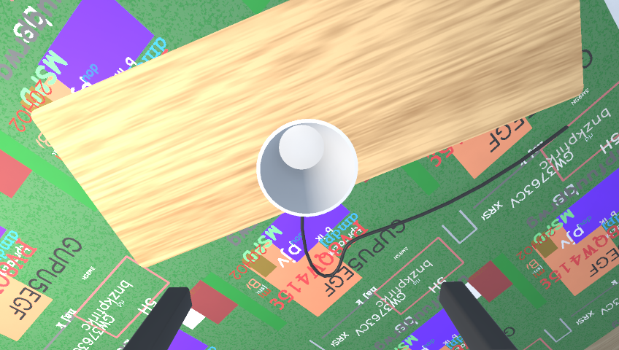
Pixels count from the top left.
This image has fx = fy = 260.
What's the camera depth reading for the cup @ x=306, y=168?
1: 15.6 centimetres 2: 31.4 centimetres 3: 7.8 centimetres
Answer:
2
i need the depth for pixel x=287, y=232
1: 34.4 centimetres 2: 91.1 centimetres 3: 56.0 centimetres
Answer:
1
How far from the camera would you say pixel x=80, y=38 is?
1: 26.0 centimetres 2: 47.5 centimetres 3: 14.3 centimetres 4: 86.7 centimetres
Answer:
1
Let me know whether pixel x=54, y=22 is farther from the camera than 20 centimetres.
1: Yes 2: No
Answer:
1
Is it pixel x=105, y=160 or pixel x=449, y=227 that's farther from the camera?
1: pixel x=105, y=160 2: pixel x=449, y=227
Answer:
2
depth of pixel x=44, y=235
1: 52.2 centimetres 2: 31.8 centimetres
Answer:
2
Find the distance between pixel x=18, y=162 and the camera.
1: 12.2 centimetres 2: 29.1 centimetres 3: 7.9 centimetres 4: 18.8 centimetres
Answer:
2
